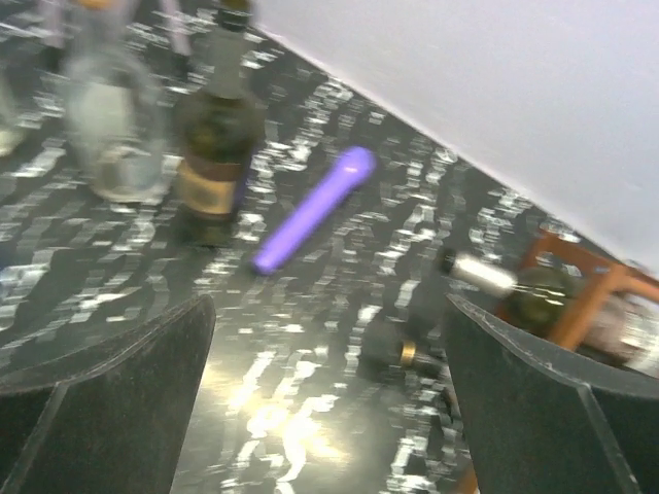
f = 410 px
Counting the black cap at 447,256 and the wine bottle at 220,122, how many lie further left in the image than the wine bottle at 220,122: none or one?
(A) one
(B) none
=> (B)
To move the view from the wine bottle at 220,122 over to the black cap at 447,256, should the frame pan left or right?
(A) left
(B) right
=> (B)
